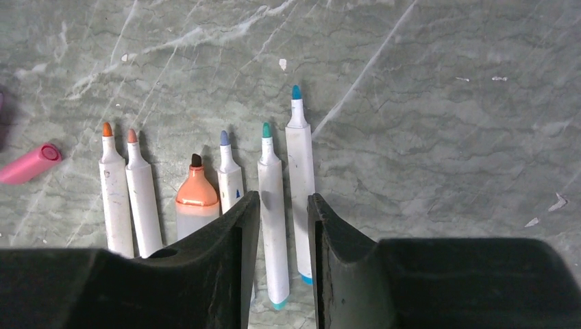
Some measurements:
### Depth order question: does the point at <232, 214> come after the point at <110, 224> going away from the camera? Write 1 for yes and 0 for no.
0

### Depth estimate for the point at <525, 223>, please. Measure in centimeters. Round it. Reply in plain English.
Measured from the camera, the point at <525, 223> is 16 cm away.

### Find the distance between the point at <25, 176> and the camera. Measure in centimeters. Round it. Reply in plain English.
Along the camera's viewing axis, the point at <25, 176> is 16 cm out.

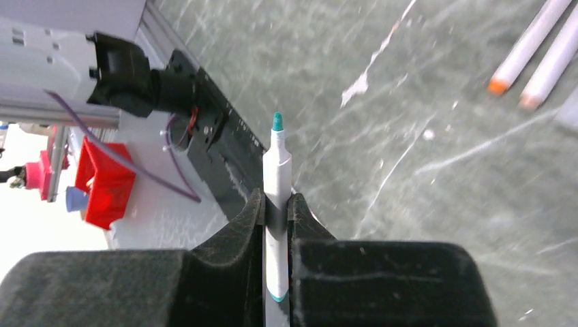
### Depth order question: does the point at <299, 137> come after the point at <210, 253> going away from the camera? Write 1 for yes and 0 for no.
1

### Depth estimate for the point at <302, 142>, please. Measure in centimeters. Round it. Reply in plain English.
Measured from the camera, the point at <302, 142> is 33 cm away.

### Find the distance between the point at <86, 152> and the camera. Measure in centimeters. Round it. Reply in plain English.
Along the camera's viewing axis, the point at <86, 152> is 63 cm out.

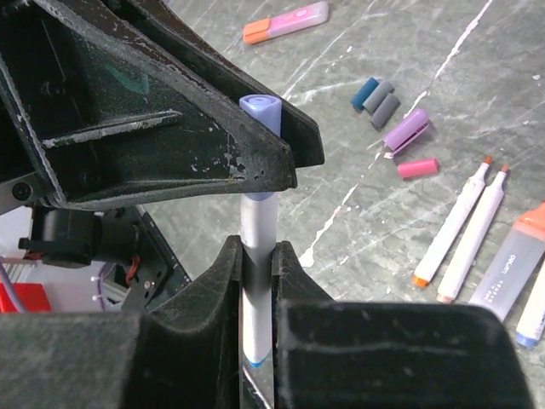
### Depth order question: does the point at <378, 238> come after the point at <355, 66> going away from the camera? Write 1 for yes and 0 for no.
0

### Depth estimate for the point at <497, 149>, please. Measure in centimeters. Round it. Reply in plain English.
Measured from the camera, the point at <497, 149> is 28 cm away.

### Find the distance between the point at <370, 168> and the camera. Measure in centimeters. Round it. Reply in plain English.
Along the camera's viewing axis, the point at <370, 168> is 34 cm out.

